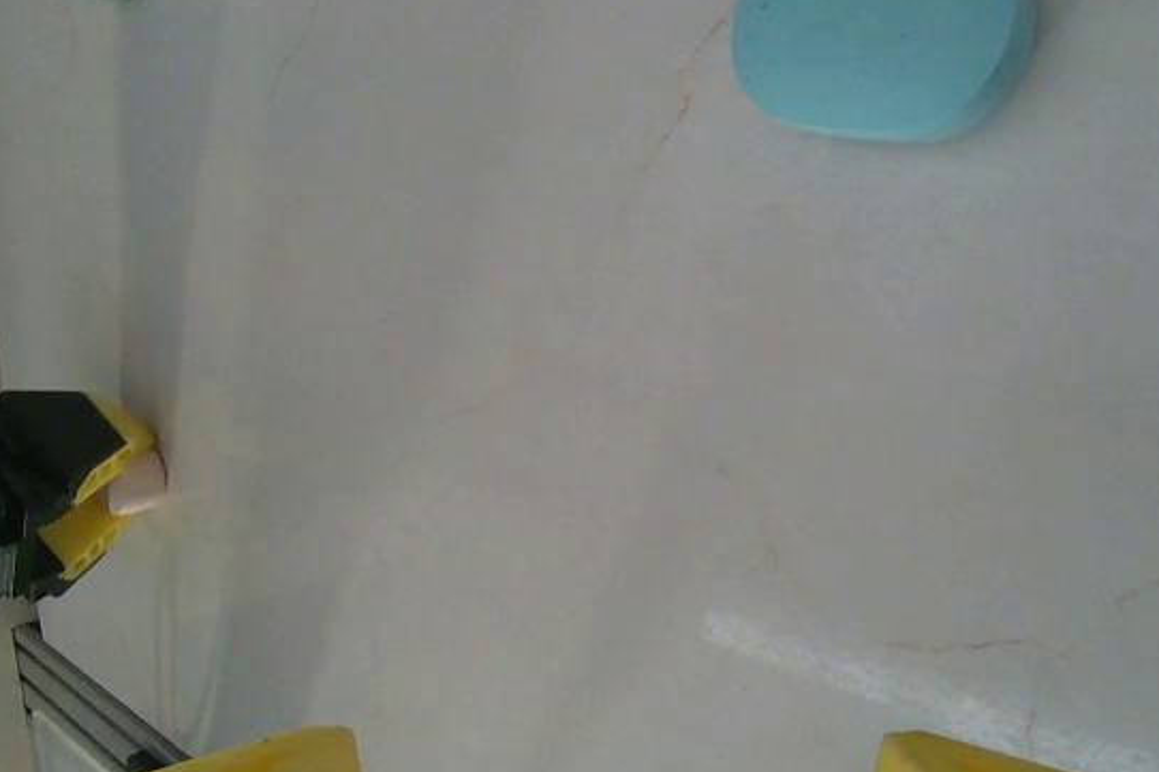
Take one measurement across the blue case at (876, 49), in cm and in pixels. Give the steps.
Physical size ≈ 6.0 cm
Edge pixels: (732, 49), (1031, 49)
Size in the image = 1031 - 732 = 299 px
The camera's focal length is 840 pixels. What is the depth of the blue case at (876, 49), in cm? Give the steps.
Depth = focal length * physical size / size in the image = 840 * 6.0 / 299 = 16.9 cm
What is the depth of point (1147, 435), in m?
0.170
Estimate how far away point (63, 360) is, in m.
0.504
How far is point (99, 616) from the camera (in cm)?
54.9
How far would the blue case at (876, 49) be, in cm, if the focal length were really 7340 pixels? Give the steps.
Depth = focal length * physical size / size in the image = 7340 * 6.0 / 299 = 147.3 cm
